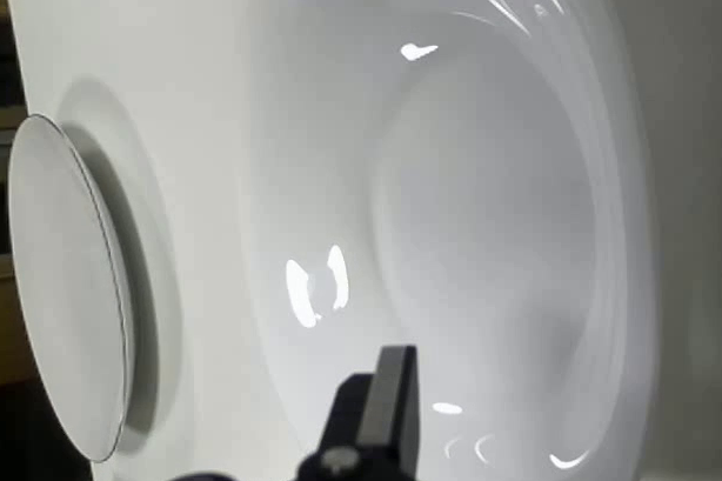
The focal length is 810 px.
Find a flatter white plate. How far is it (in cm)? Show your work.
Location: (68, 260)
Edges: (42, 117), (103, 459)
Span in pixels = √((103 − 42)² + (459 − 117)²) = 347 px
Physical span ≈ 24.9 cm
Depth = focal length × physical span ÷ span in pixels = 810 × 24.9 ÷ 347 = 58.1 cm
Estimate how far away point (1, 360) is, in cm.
351.8
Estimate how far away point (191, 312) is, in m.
0.493
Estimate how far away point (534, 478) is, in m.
0.270
